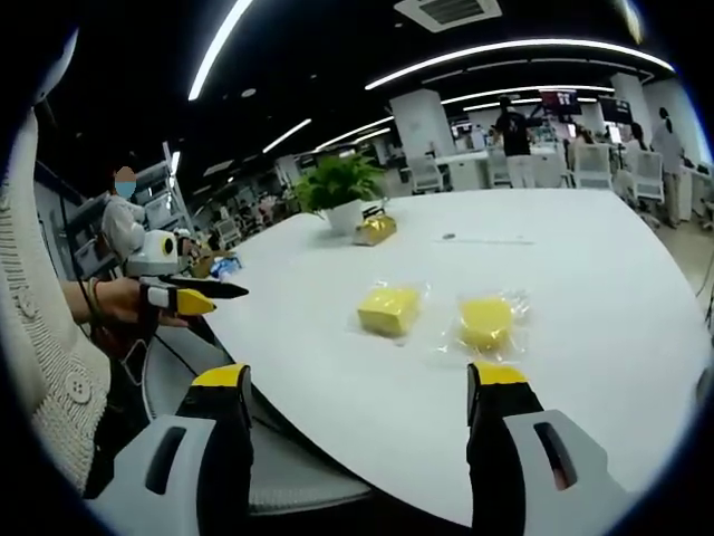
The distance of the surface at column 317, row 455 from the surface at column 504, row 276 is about 44 cm.
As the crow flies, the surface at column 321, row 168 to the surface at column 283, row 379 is 76 cm.
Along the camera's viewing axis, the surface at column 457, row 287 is 43 cm out.
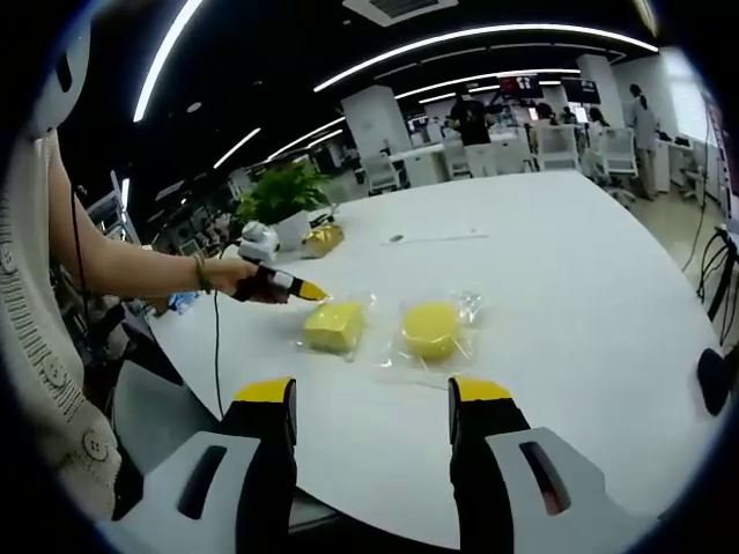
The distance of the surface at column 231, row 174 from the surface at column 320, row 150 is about 214 cm.
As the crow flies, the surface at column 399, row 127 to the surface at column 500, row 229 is 540 cm.
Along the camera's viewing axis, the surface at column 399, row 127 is 480 cm out.
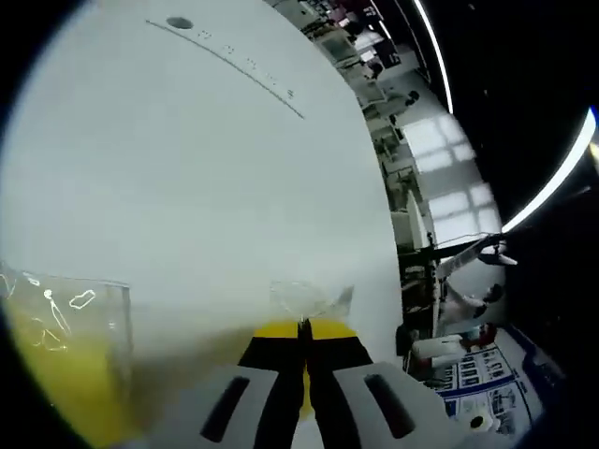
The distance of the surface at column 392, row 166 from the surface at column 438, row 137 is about 158 cm.
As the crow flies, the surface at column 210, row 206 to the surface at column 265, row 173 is 7 cm.
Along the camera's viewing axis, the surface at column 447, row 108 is 358 cm out.
